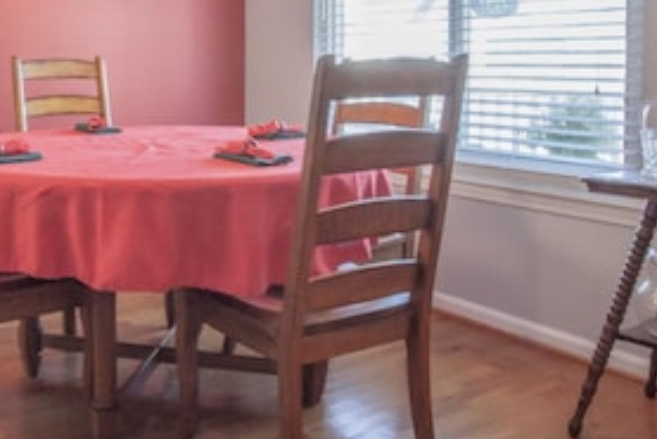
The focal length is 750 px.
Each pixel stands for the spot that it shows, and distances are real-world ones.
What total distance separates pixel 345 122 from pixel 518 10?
89 centimetres

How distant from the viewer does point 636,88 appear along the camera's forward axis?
109 inches

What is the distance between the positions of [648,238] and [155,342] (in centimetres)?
161

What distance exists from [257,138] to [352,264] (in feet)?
1.90

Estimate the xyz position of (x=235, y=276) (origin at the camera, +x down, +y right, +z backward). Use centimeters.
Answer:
(13, -22, -178)

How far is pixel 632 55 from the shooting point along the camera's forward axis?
2.76 meters

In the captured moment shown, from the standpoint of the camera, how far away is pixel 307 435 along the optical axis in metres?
2.24

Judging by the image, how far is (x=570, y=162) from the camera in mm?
3008

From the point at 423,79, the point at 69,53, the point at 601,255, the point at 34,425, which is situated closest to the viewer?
the point at 423,79

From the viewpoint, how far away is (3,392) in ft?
7.55

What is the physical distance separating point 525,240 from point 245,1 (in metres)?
2.13

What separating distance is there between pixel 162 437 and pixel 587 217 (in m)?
1.68

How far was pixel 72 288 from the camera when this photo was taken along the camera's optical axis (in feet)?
6.47

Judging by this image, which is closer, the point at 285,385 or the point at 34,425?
the point at 285,385

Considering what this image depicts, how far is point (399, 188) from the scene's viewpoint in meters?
3.39

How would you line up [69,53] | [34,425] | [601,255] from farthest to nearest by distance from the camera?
[69,53] → [601,255] → [34,425]

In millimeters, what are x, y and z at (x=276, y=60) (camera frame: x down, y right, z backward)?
(-891, -293, -4154)

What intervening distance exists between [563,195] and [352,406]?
3.74ft

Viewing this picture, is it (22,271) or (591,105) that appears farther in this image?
(591,105)

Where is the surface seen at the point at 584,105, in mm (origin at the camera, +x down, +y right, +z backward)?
(-429, 898, -2933)

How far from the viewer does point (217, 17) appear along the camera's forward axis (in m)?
4.19

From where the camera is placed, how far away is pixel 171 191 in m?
1.71
